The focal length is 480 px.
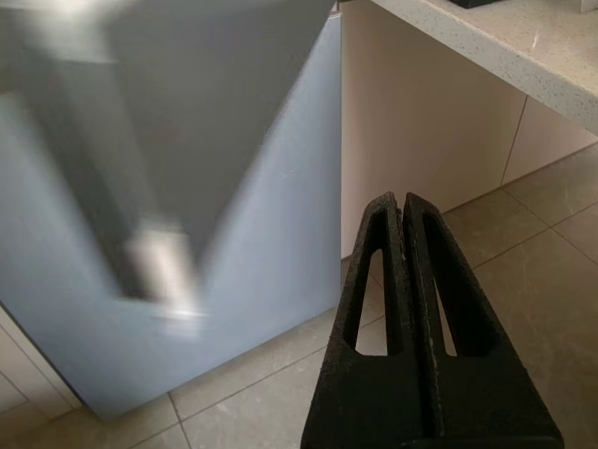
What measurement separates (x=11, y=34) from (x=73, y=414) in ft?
2.92

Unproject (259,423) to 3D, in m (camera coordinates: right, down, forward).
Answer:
(-0.087, 0.448, 1.114)

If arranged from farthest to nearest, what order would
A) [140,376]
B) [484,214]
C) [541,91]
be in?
[484,214], [140,376], [541,91]

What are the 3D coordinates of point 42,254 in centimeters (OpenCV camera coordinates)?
(-38.0, 4.5, 78.3)

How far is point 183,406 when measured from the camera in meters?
1.16

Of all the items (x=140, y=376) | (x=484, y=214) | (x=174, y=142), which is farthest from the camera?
(x=484, y=214)

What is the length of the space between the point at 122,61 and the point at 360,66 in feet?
1.51

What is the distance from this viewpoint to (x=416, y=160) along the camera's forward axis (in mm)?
1199

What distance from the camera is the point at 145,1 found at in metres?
0.62

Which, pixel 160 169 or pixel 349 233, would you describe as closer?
pixel 160 169

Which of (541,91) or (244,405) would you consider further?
(244,405)

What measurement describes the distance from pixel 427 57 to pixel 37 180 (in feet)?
2.46

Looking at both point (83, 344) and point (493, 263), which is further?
point (493, 263)

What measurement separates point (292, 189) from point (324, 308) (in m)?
0.43

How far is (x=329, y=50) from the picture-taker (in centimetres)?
78.9

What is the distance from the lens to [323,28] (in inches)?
29.86

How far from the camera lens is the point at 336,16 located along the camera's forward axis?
0.76 metres

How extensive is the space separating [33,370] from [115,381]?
0.16 meters

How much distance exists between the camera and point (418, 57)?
3.252ft

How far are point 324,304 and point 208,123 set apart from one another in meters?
0.63

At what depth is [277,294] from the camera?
112.0cm

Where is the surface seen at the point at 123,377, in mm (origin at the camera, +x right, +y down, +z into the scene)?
(-355, 314, 1051)

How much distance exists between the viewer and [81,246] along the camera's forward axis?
80.3 cm
